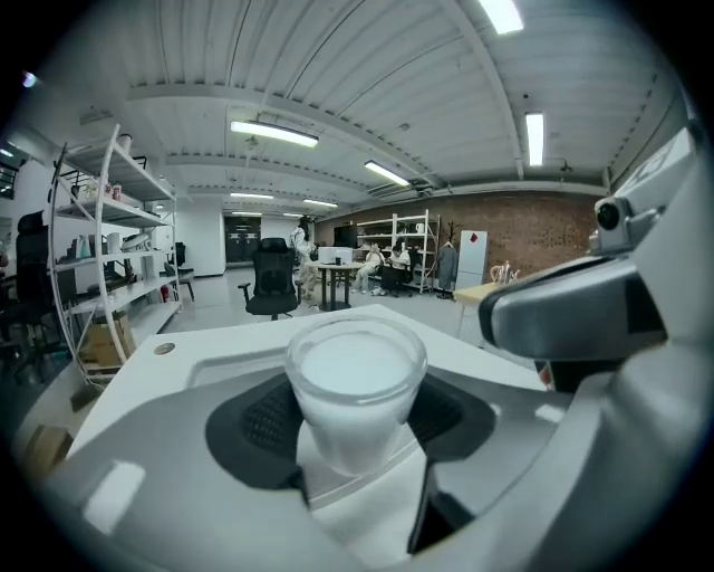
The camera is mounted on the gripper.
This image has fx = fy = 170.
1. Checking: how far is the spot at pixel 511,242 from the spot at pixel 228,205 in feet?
About 21.4 feet.
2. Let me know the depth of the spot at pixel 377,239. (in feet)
Around 13.4 feet.
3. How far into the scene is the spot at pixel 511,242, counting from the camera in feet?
I'd estimate 6.8 feet.
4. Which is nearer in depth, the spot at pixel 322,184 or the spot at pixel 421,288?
I'd say the spot at pixel 421,288.
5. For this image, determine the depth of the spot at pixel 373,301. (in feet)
It's roughly 8.2 feet from the lens.
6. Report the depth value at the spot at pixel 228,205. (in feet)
12.5 feet or so.
